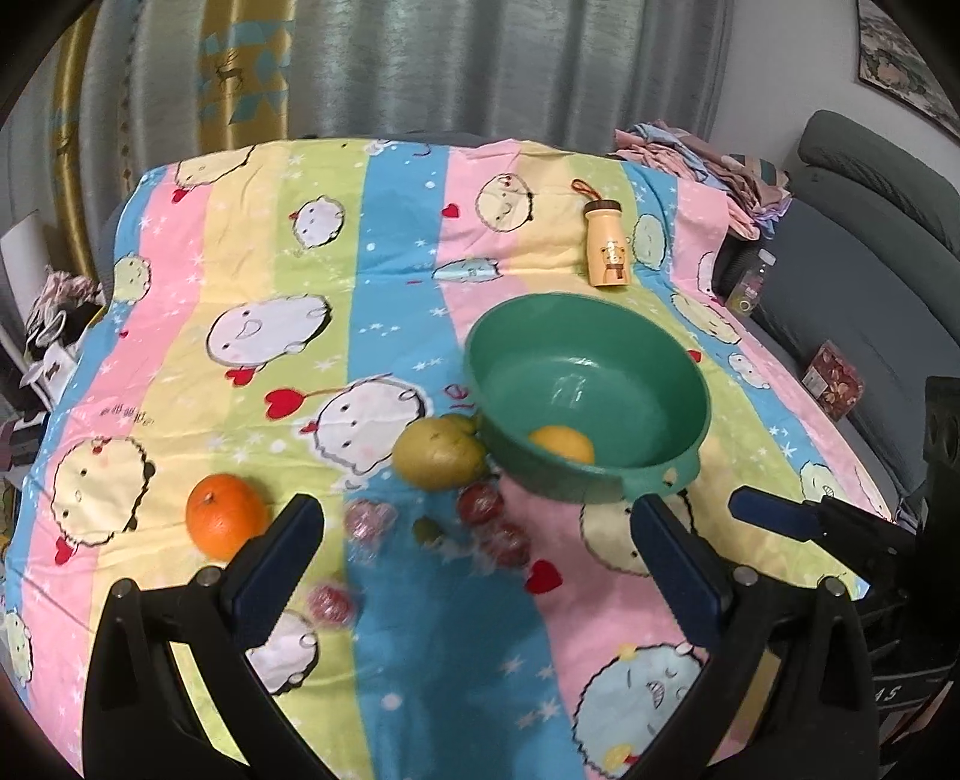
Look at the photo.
<question>Would sliding the pear rightward in the image start closing the horizontal gap to the orange at x=225, y=515?
1) yes
2) no</question>
<answer>2</answer>
<question>Turn this picture upside down. Is the pear then on the left or right of the orange at x=225, y=515?
1) left
2) right</question>
<answer>1</answer>
<question>Suppose the green bowl at x=660, y=360 gets flicked horizontally so it crosses the whole picture before leaving. Does it go left or right?
1) left
2) right</question>
<answer>1</answer>
<question>If x were measured leftward from the right edge, which of the green bowl at x=660, y=360 and the image centre would have the higher x, the object or the centre?
1) the centre
2) the object</question>
<answer>1</answer>
